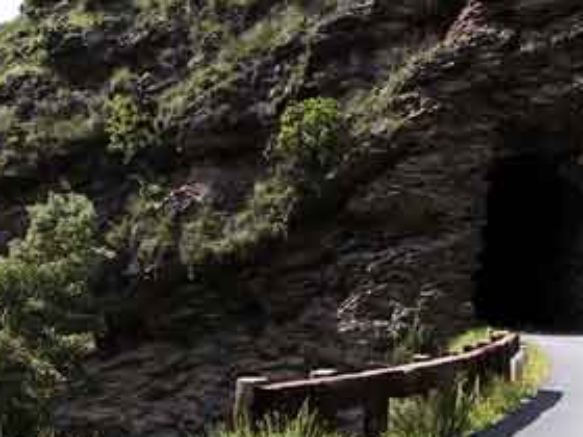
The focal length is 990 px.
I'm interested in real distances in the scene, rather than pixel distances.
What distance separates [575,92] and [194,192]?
15227 mm

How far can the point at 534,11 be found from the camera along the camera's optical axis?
115 ft

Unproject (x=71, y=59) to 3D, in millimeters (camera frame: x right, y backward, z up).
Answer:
(-10093, -48201, 7313)

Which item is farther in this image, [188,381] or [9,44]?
[9,44]

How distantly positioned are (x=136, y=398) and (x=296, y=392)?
31.7 meters

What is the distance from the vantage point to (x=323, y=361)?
35.0 meters

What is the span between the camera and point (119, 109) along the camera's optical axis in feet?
143

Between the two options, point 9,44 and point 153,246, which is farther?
point 9,44

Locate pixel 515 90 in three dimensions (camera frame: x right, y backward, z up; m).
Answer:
(7.99, -35.32, 4.58)

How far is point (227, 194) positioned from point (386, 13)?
9.26m

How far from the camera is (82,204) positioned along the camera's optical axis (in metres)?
37.4

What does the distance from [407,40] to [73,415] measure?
19.1 meters

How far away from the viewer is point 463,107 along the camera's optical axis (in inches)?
1395

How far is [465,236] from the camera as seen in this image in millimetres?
34524

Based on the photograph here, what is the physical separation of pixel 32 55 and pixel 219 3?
1076 centimetres

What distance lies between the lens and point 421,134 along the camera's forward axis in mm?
35228

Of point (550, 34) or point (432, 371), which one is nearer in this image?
point (432, 371)

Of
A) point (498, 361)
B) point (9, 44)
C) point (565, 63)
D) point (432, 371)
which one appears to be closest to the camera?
point (432, 371)

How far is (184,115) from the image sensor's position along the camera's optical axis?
137 feet

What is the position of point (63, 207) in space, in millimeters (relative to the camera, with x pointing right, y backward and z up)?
(-8115, -36827, 359)

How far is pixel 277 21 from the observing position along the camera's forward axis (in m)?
42.5

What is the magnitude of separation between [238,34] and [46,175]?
34.1 ft

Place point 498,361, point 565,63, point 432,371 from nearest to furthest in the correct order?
1. point 432,371
2. point 498,361
3. point 565,63
